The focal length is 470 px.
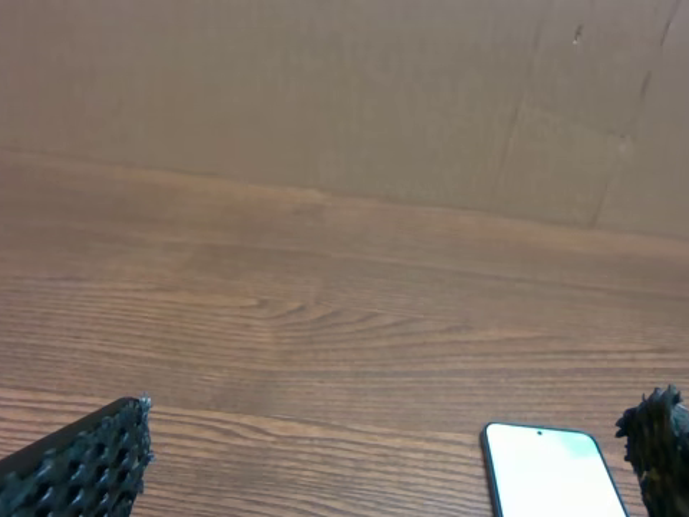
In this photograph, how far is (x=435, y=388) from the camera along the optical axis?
336 mm

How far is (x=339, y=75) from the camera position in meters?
0.559

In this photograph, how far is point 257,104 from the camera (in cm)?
58.3

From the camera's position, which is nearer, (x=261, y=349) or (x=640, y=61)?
(x=261, y=349)

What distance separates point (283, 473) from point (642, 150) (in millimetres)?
575

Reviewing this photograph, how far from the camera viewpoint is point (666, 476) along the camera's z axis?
0.250 ft

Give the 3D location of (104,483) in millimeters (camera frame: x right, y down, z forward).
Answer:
(-38, 36, 76)

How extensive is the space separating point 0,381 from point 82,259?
0.491 ft

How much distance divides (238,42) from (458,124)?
0.914ft

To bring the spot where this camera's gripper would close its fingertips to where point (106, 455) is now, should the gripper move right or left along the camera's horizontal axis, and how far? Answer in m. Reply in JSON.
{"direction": "left", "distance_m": 0.044}

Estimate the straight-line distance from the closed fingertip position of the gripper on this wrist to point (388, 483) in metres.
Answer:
0.200

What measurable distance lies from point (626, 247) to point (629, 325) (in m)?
0.186

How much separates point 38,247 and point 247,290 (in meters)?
0.204

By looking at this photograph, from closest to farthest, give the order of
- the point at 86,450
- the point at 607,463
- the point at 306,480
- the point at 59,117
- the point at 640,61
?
the point at 86,450
the point at 306,480
the point at 607,463
the point at 640,61
the point at 59,117

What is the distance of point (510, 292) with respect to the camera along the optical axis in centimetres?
45.5

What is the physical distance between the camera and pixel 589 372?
1.189ft

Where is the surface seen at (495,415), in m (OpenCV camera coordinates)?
(0.106, 0.110, 0.317)

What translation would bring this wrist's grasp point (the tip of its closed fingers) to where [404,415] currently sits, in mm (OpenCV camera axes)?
(34, 72, 218)

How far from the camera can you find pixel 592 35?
514 millimetres

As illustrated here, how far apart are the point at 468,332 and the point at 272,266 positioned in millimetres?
194

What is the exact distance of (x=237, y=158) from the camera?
0.618m

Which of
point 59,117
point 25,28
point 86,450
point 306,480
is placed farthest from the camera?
point 59,117

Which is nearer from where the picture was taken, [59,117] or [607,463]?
[607,463]

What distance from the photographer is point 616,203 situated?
60.2 centimetres

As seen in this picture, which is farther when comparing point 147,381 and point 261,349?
point 261,349

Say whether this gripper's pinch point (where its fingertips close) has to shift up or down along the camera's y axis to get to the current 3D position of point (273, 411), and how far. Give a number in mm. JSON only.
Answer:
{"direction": "down", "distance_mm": 66}

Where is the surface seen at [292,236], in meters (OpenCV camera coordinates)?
(-0.056, -0.024, 0.513)
